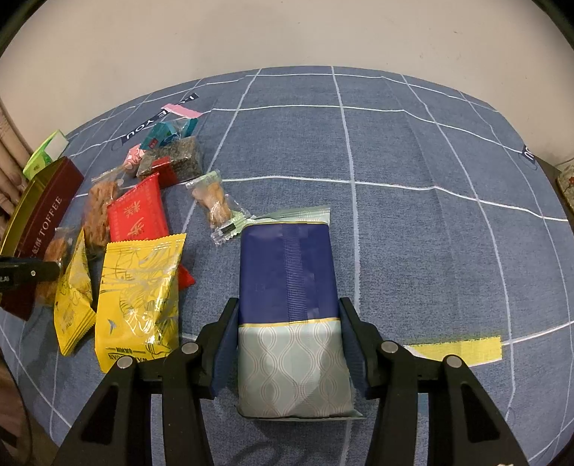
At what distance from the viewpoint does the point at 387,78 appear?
11.41 inches

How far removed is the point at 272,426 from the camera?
0.296 ft

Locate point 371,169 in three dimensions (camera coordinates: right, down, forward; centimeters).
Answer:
(7.0, -5.3, 17.9)

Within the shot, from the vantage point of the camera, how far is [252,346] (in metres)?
0.097

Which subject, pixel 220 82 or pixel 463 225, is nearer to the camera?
pixel 463 225

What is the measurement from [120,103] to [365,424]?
2.282 ft

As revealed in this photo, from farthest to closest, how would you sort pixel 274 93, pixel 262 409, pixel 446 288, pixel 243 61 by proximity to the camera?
1. pixel 243 61
2. pixel 274 93
3. pixel 446 288
4. pixel 262 409

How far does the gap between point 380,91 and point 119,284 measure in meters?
0.365

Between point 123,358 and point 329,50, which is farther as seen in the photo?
point 329,50

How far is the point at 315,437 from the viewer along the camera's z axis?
0.085m

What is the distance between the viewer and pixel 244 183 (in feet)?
0.598

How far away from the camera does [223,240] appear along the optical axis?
152 mm

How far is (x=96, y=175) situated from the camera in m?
0.236

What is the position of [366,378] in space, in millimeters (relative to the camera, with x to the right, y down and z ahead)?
(27, 48, 62)

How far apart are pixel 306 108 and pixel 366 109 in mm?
72

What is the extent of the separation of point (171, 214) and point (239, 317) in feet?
0.377

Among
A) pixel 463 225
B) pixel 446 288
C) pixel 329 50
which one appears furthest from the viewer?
pixel 329 50

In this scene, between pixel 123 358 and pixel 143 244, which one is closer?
pixel 123 358

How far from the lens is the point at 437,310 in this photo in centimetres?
11.4

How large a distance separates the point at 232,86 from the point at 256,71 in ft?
0.240

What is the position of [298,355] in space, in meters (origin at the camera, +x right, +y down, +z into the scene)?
(0.005, 0.056, 0.094)

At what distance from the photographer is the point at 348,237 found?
148mm

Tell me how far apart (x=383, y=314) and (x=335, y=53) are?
1.328 ft
